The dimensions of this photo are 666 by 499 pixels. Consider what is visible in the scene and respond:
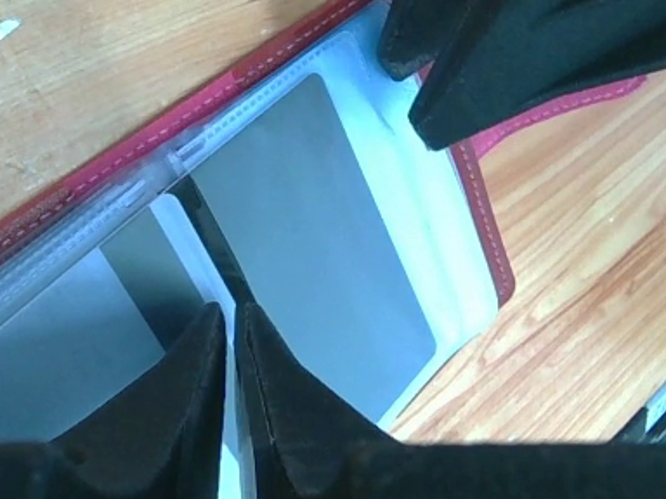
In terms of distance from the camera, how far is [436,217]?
7.72 inches

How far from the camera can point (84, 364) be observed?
13.2 cm

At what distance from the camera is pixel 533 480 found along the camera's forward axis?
3.5cm

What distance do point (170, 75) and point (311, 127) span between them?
1.31 inches

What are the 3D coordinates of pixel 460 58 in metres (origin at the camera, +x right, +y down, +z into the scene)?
(0.024, -0.036, 0.146)

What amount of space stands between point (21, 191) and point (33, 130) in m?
0.01

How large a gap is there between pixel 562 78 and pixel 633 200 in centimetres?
13.8

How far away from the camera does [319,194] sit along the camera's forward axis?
168 millimetres

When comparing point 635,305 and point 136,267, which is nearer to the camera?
point 136,267

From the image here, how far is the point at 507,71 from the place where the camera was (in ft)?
0.49

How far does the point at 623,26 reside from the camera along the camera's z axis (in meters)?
0.15

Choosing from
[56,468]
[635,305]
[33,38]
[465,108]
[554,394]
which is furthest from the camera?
[635,305]

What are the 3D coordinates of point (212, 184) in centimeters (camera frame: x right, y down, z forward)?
(-2.4, -1.3, 14.9)

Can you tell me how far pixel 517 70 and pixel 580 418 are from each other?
6.72 inches

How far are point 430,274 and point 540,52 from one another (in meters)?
0.07

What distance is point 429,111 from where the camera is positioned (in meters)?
0.16

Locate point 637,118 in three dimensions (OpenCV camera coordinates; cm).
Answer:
(10.4, -4.6, 27.4)

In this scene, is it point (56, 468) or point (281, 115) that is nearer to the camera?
point (56, 468)

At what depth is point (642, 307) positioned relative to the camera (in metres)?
0.30

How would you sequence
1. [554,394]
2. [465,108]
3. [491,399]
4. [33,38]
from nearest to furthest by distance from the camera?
1. [33,38]
2. [465,108]
3. [491,399]
4. [554,394]

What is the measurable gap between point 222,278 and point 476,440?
12.5 cm

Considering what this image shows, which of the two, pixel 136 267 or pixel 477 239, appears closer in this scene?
pixel 136 267

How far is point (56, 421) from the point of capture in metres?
0.13
